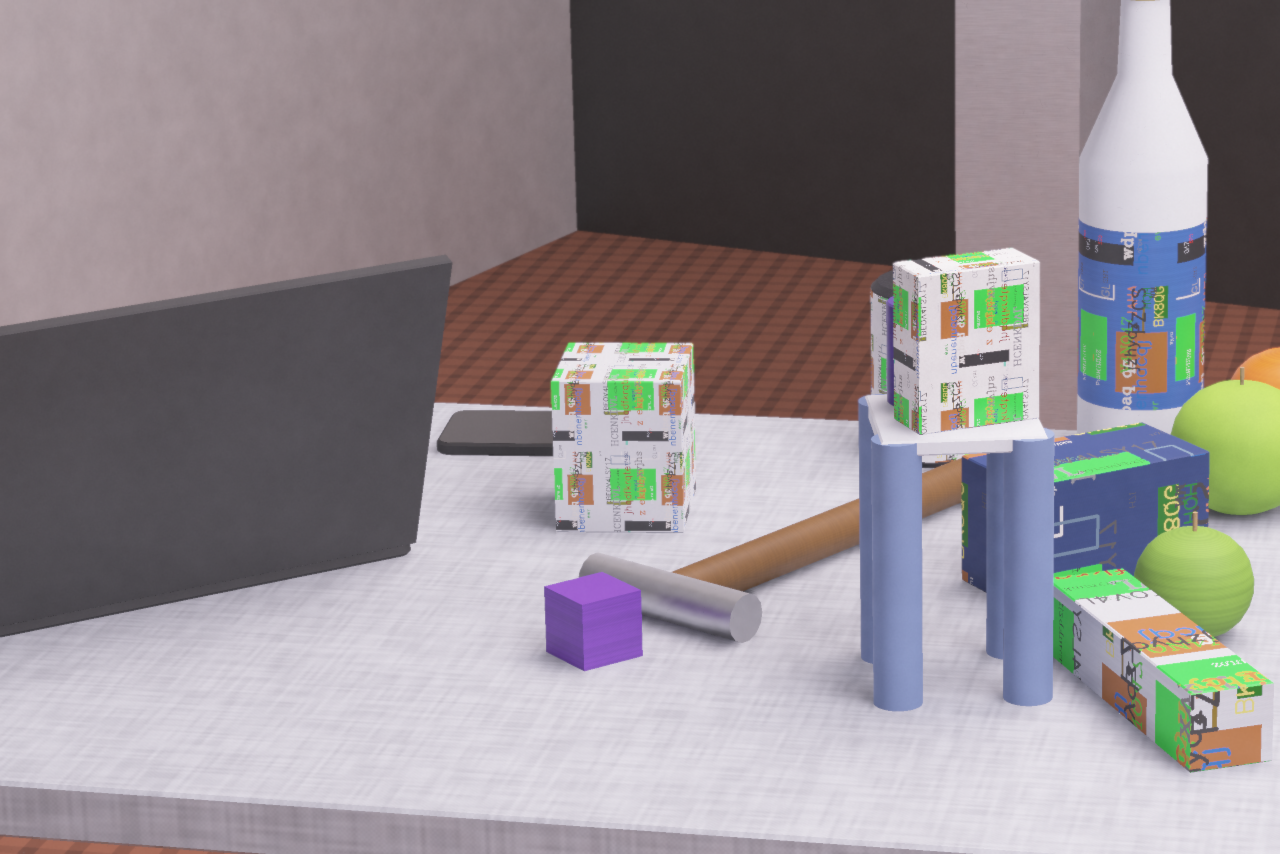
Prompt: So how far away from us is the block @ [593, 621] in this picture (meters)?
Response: 1.95 m

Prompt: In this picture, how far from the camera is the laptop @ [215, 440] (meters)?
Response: 2.02 m

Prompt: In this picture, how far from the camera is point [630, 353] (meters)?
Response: 2.20 m

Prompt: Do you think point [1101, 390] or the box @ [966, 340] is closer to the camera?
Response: the box @ [966, 340]

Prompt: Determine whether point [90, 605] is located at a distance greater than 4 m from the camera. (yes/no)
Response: no

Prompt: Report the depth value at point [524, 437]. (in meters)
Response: 2.33 m

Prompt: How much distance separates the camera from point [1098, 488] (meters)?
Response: 2.02 m

